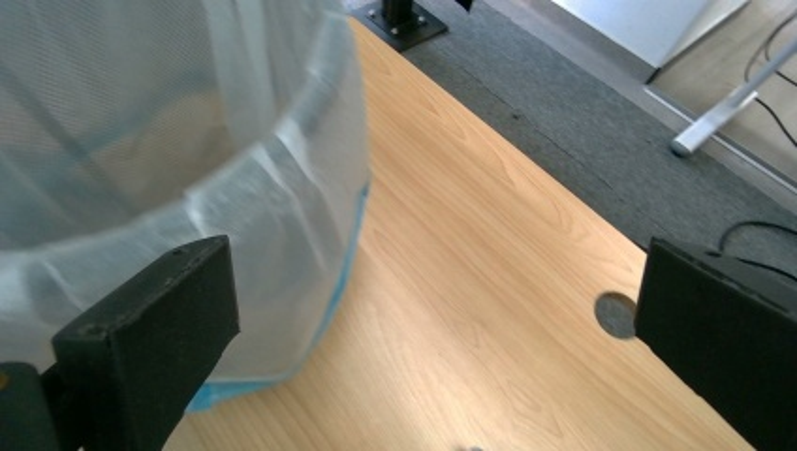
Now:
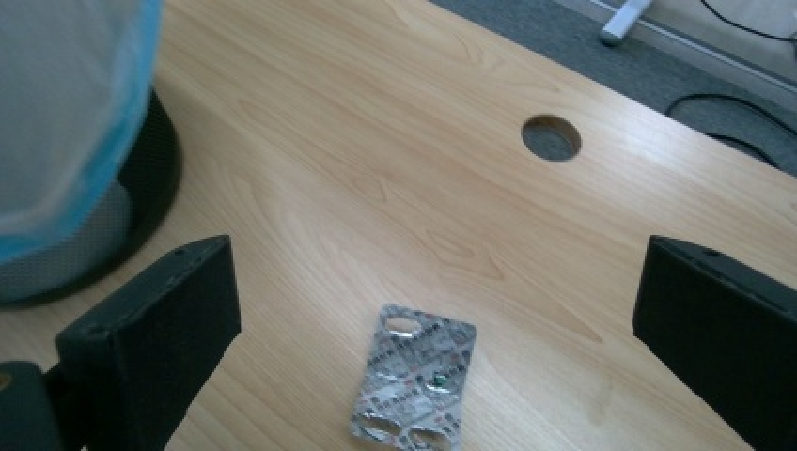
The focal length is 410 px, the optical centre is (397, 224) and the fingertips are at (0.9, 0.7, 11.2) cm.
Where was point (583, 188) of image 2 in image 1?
[638, 369]
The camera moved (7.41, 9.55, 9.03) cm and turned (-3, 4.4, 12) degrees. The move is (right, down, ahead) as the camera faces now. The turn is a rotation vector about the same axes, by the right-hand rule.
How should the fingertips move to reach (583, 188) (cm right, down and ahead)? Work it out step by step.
Same point in image 1: (638, 369)
Lens distortion: small
Corrected for the turn = (638, 369) rotated by (3, -4.4, -12) degrees = (616, 293)
Parallax in y = 293 - 188 = 105 px
Pixels from centre = 293 - 224 = 69 px
Depth = (focal length * move down - pixels from centre * move ahead) / parallax = (410 * 9.55 - 69 * 9.03) / 105 = (3915.5 - 623.07) / 105 = 3292.43 / 105 = 31.4 cm
Right of the camera = (x - centre x) * depth / focal length = (583 - 397) * 31.4 / 410 = 14.2 cm
Down from the camera = (y - centre y) * depth / focal length = (188 - 224) * 31.4 / 410 = -2.8 cm
Offset = (right, down, depth) - fingertips = (14.2, -2.8, 31.4) - (0.9, 0.7, 11.2) = (13.3, -3.5, 20.2) cm
Between the fingers? no
